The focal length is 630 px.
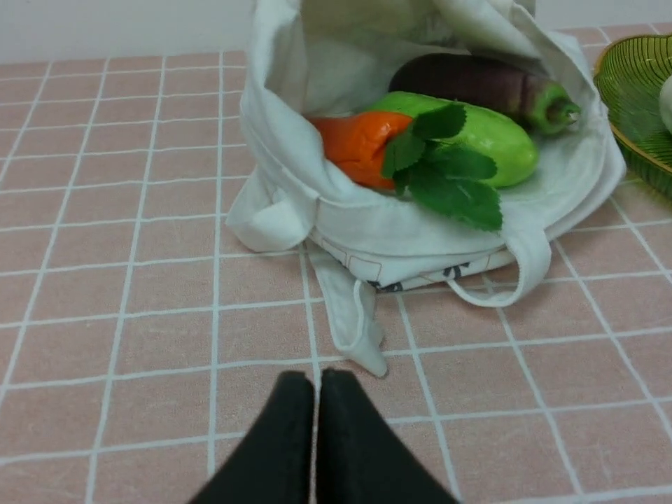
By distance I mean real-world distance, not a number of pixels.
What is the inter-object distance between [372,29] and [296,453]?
0.332 metres

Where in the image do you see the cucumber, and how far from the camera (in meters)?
(496, 136), 0.347 meters

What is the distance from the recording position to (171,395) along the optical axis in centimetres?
28.2

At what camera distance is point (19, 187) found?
15.68 inches

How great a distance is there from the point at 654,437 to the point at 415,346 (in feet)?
0.347

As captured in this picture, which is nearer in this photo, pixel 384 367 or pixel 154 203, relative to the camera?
pixel 384 367

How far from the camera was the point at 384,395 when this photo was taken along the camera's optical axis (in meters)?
0.285

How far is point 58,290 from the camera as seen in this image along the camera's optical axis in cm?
32.9

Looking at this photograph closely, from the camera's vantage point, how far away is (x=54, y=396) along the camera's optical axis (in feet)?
0.920

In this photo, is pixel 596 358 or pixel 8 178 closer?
pixel 596 358

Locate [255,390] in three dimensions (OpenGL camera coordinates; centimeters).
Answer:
(-3.7, -6.3, -28.5)

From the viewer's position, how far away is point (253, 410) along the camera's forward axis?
0.909 feet

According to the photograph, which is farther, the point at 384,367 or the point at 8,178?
the point at 8,178

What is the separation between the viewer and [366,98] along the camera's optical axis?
0.408 metres

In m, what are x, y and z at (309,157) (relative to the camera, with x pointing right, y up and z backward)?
(-0.012, 0.042, -0.277)

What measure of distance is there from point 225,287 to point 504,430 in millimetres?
155

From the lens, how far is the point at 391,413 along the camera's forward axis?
0.911 feet

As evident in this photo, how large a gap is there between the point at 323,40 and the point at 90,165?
0.176 meters
